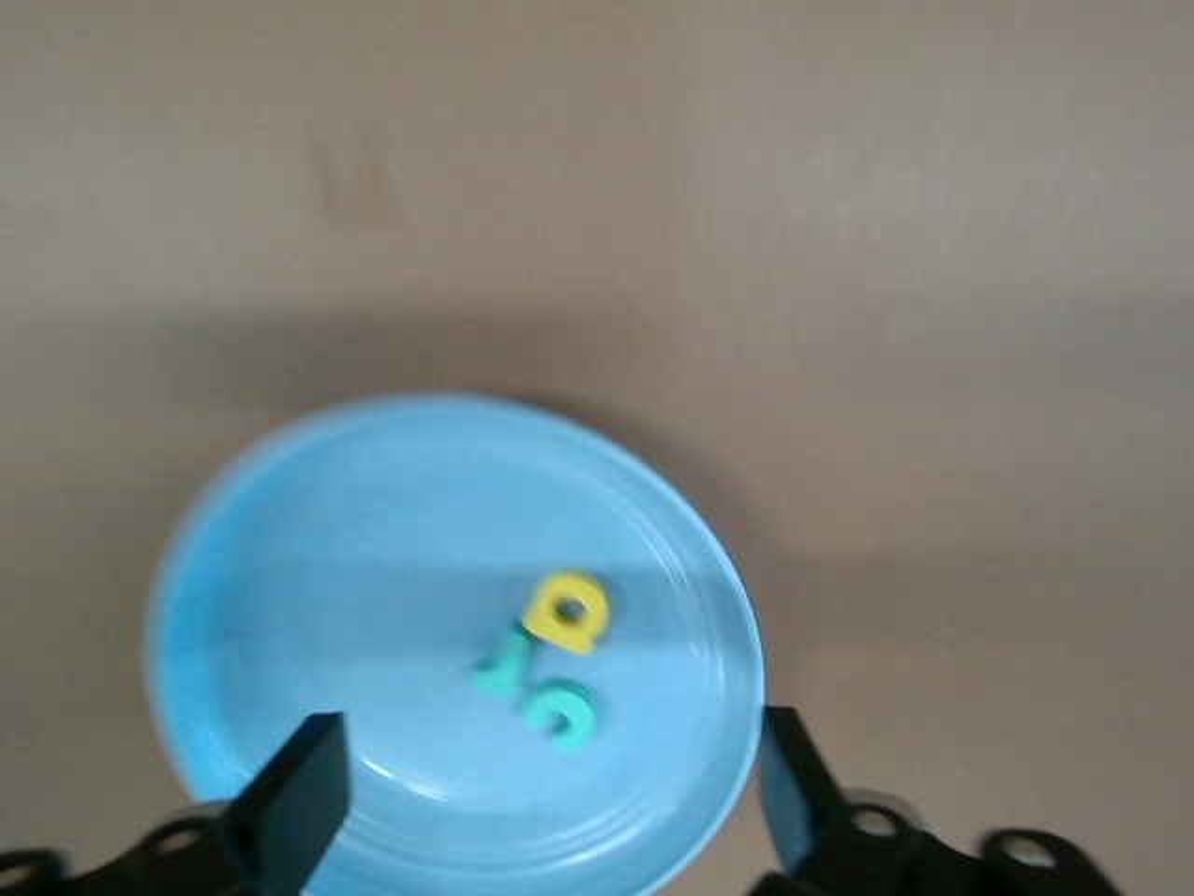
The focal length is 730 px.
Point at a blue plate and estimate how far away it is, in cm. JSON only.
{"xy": [362, 559], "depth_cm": 24.0}
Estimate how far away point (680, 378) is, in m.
0.229
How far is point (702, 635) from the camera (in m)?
0.241
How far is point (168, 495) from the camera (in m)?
0.240
